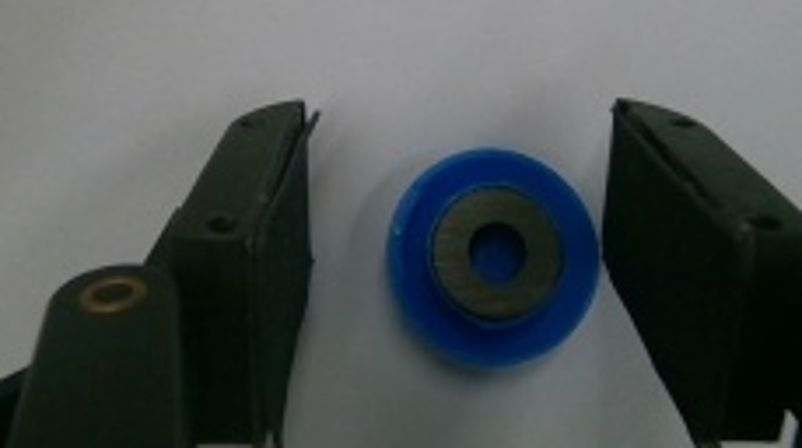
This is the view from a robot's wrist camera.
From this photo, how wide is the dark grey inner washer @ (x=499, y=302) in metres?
Around 0.018 metres across.
